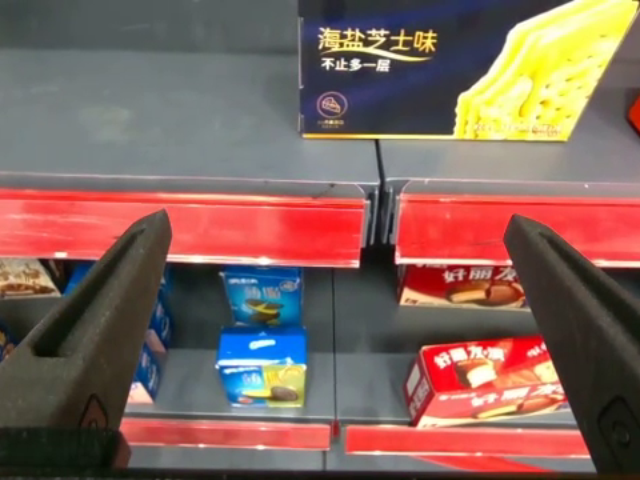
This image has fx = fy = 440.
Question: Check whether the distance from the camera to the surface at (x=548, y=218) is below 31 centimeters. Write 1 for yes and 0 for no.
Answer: 1

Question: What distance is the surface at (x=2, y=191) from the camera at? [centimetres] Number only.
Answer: 23.2

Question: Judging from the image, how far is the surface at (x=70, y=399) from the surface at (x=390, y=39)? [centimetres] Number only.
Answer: 20.2

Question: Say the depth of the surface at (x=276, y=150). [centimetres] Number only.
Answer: 24.9

